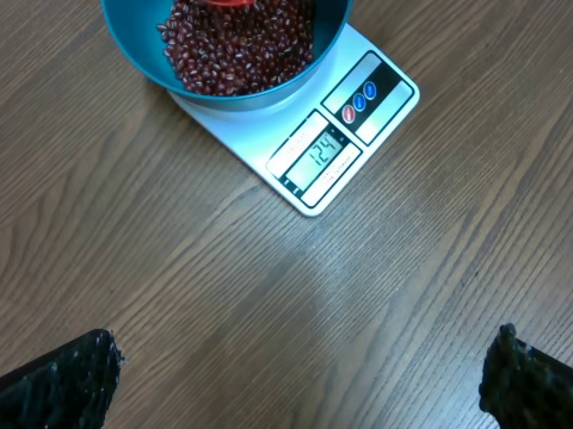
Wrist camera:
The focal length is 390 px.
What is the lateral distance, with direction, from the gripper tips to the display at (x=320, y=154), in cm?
1.1 to the right

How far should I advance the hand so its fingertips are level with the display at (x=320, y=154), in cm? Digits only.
24.7

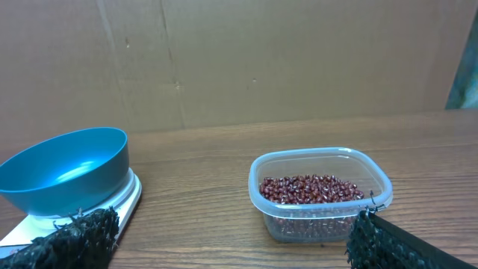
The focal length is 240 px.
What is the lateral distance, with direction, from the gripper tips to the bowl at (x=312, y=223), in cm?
8.1 to the right

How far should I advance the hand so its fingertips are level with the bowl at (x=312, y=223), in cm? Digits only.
12.8

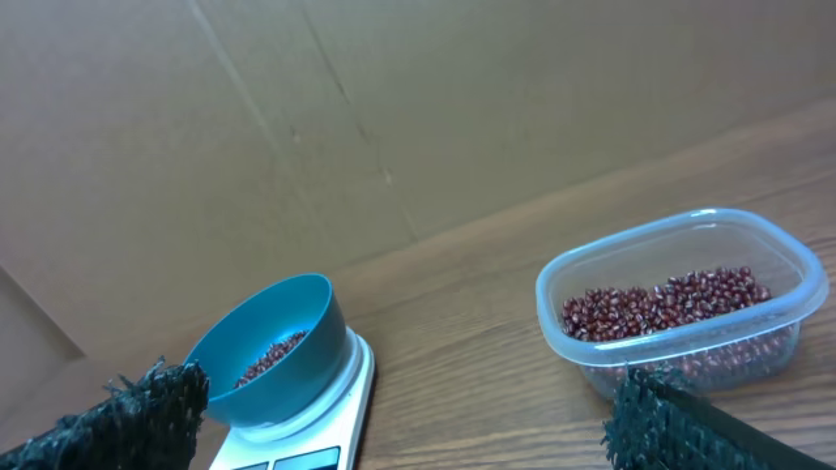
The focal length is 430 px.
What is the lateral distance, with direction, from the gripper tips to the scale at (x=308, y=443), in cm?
9.2 to the left

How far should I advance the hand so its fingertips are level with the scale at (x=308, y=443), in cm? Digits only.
18.3

